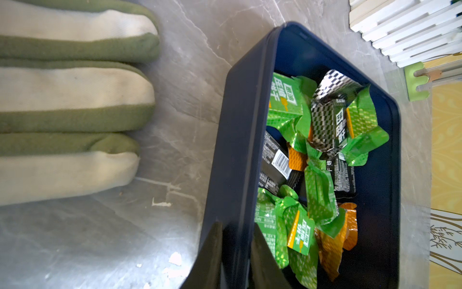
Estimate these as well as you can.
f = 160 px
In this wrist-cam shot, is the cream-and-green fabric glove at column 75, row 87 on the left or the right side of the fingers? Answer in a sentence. To grasp the cream-and-green fabric glove at column 75, row 87, the jaws have to slide left.
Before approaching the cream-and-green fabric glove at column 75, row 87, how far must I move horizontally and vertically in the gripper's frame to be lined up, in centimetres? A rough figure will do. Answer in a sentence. Aligning the claw with the cream-and-green fabric glove at column 75, row 87 in the end effector's frame takes 9 cm to the left and 7 cm up.
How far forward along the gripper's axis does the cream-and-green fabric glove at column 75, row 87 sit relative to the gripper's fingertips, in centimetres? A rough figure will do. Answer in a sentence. The axial distance from the jaws to the cream-and-green fabric glove at column 75, row 87 is 3 cm.
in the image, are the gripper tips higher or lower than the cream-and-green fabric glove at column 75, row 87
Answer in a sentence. The gripper tips are lower in the image.
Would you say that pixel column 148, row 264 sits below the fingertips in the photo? Yes.
